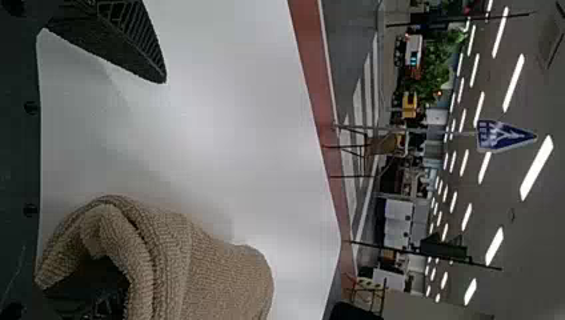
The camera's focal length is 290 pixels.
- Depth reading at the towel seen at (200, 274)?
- The depth of the towel seen at (200, 274) is 0.6 feet.
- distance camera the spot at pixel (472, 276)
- The spot at pixel (472, 276) is at a depth of 20.9 feet.
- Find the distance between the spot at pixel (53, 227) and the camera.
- The scene depth at the spot at pixel (53, 227) is 0.5 feet.
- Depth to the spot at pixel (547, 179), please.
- The spot at pixel (547, 179) lies at roughly 13.1 feet from the camera.
